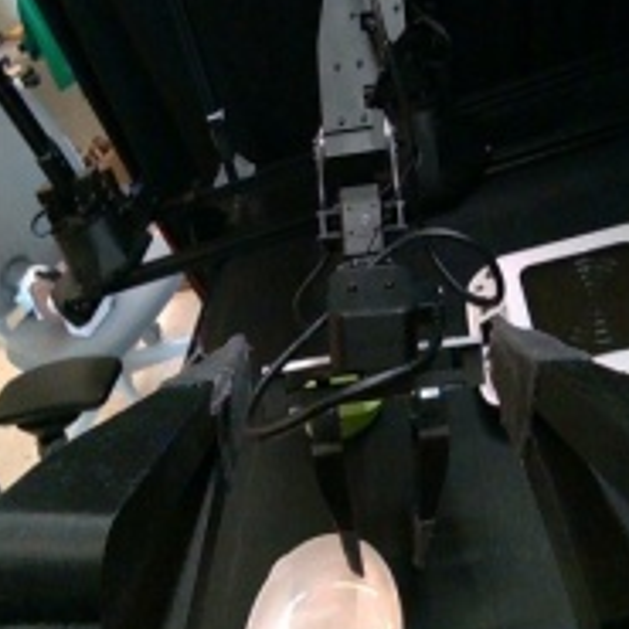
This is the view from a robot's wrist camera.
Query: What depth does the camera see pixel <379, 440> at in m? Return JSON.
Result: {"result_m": 0.502}
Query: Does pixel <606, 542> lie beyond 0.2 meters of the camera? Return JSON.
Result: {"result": false}
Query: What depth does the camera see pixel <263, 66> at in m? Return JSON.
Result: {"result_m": 0.810}
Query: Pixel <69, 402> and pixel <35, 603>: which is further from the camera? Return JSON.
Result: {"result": "pixel <69, 402>"}
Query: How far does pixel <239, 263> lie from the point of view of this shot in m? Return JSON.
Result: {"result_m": 0.801}
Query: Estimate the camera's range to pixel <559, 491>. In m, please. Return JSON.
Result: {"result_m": 0.114}
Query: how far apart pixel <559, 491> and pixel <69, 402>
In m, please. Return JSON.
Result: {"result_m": 0.783}
